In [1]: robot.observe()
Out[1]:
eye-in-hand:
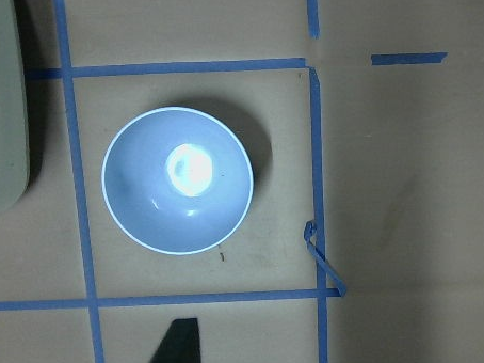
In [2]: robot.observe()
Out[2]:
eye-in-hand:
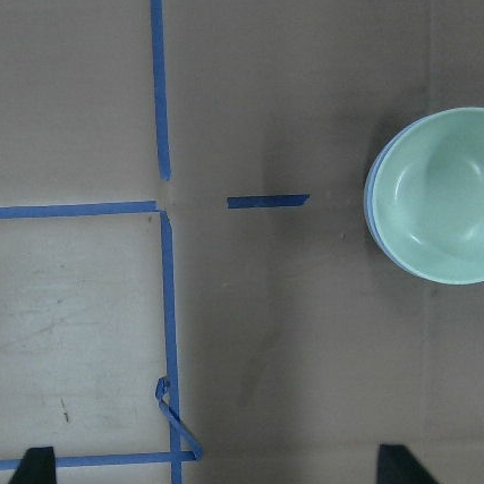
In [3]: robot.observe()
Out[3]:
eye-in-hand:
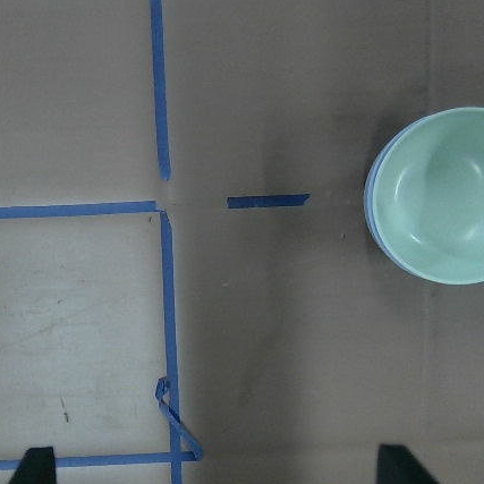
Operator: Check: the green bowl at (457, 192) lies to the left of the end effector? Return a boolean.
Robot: false
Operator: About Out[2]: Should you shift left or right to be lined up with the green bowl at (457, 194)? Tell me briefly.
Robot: My answer: right.
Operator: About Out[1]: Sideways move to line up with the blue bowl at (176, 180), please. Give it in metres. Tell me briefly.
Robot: Something like 0.15 m to the left.
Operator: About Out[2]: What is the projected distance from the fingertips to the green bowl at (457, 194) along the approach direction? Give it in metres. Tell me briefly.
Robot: Roughly 0.31 m.
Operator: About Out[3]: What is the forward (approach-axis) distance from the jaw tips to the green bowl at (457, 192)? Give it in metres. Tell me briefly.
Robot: Looks like 0.31 m.
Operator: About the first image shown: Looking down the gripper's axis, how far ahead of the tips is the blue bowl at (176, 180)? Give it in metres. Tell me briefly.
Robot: 0.34 m or so.
